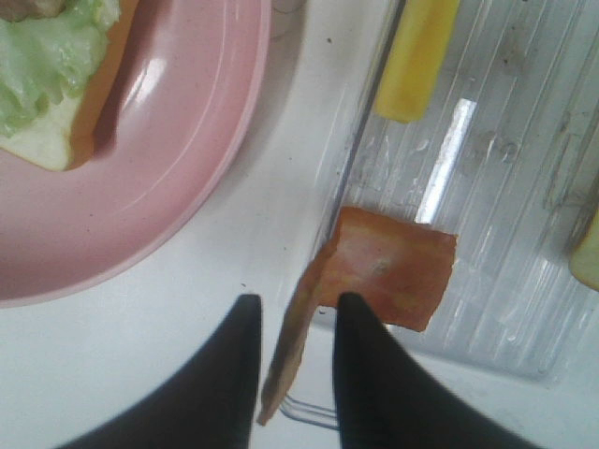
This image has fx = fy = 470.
Q: Can you see whether the spot at pixel 361,66 or the lettuce located at 47,56 is farther from the camera?
A: the lettuce located at 47,56
B: the spot at pixel 361,66
A: B
Q: Can you see whether the pink plate located at 188,140 or the spot at pixel 469,397 is farther from the camera?
A: the pink plate located at 188,140
B: the spot at pixel 469,397
A: B
Q: Can you see whether the spot at pixel 549,46 or the spot at pixel 383,335 is farther from the camera?
A: the spot at pixel 383,335
B: the spot at pixel 549,46
A: B
